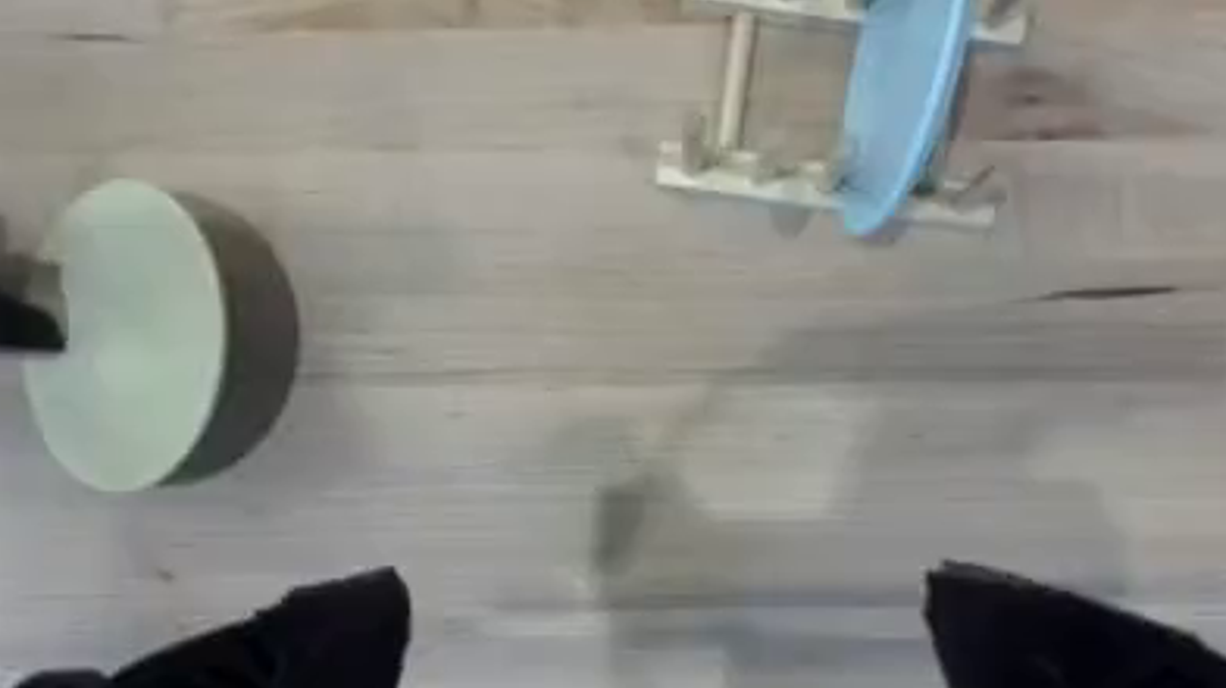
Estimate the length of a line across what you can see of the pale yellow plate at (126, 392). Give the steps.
True size ≈ 11.6 cm
Opposite edges: (108, 490), (149, 187)
Apparent size = √((149 − 108)² + (490 − 187)²) = 306 px
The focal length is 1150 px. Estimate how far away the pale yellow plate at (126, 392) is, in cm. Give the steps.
Distance = focal length × true size / apparent size = 1150 × 11.6 / 306 = 43.6 cm
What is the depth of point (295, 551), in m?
0.458
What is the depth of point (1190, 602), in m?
0.448
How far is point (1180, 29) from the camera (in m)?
0.432
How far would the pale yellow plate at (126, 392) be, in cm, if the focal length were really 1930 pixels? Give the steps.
Distance = focal length × true size / apparent size = 1930 × 11.6 / 306 = 73.2 cm
